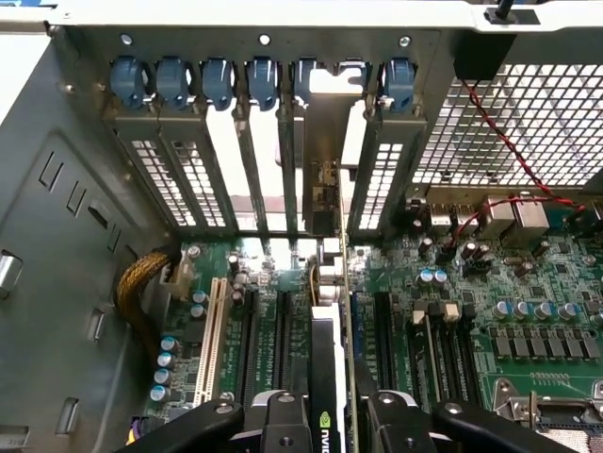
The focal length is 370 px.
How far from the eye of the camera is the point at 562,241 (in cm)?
25.7

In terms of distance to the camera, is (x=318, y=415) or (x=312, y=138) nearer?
(x=318, y=415)

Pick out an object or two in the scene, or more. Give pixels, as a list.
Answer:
- gpu (323, 377)

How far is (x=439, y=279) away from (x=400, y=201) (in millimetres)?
56

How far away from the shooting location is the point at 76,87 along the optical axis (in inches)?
6.02

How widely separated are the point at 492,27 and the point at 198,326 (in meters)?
0.208

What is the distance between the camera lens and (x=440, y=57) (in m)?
0.159

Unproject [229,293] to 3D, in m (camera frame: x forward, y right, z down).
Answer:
(0.233, -0.045, 0.039)

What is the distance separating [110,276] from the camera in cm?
18.4

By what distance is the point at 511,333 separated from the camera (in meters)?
0.223

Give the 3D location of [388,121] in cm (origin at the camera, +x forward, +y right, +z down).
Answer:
(16.7, 4.0, -4.9)

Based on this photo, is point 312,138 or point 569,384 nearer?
point 312,138

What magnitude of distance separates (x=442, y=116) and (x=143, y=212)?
0.572 ft

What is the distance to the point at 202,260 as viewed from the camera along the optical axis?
253 mm

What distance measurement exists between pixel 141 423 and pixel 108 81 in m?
0.163

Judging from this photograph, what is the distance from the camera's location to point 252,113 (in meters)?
0.171

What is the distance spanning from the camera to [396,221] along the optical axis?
265mm

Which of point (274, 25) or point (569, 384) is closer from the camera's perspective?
point (274, 25)
